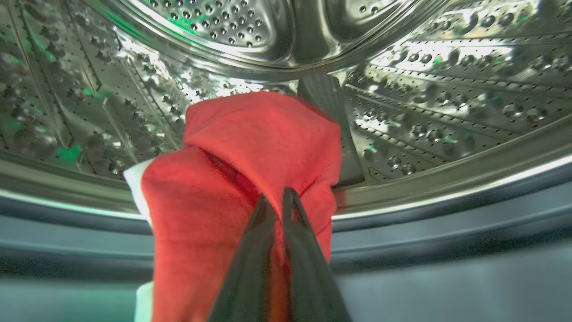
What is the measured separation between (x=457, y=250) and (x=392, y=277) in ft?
0.118

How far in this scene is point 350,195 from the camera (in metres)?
0.166

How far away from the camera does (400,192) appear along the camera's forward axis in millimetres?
148

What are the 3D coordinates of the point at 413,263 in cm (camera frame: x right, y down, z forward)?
(6.9, 5.8, 11.7)

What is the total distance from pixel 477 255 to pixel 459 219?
1.9 cm

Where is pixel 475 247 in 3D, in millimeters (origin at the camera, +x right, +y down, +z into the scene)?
(94, 45, 105)

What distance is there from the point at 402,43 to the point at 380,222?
0.810 ft

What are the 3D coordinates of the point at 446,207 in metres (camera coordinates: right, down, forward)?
(0.091, 0.029, 0.122)

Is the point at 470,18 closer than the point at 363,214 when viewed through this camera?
No

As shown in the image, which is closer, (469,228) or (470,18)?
(469,228)

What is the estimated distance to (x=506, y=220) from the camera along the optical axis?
0.102 meters

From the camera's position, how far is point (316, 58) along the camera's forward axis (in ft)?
1.031

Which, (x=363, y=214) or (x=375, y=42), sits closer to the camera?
(x=363, y=214)

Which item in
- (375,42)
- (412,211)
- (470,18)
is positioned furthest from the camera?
(375,42)

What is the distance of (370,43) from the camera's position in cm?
29.2

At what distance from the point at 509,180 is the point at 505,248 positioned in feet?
0.114

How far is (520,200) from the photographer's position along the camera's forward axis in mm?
101

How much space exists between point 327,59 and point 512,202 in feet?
0.892

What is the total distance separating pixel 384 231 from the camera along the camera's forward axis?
0.133 m

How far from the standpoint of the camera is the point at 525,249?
0.091 metres

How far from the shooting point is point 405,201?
138mm

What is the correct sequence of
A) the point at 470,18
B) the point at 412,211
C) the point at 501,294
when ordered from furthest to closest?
1. the point at 470,18
2. the point at 412,211
3. the point at 501,294

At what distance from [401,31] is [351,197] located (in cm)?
24.5
